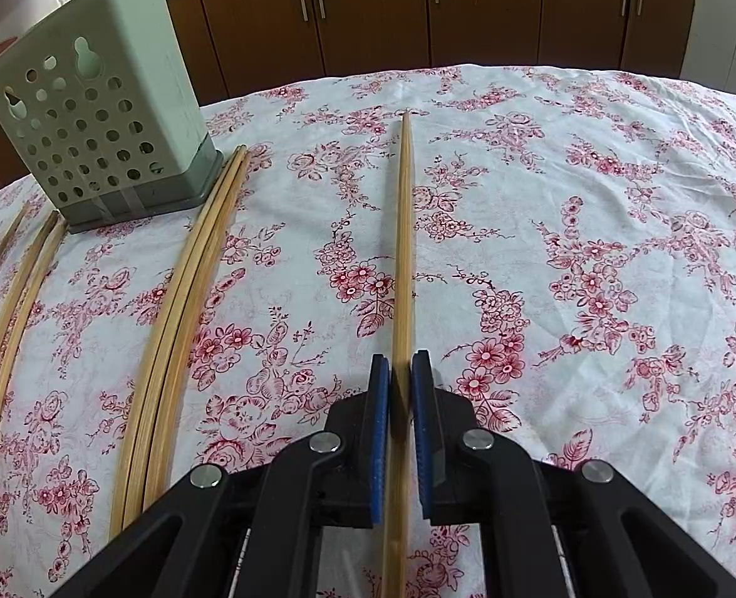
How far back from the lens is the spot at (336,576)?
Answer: It's roughly 0.093m from the lens.
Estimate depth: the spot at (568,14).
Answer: 0.941m or so.
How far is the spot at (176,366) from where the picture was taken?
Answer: It's about 0.139m away.
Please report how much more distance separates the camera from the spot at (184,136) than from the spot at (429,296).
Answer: My estimate is 0.038m.
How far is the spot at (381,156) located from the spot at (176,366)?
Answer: Around 0.154m.
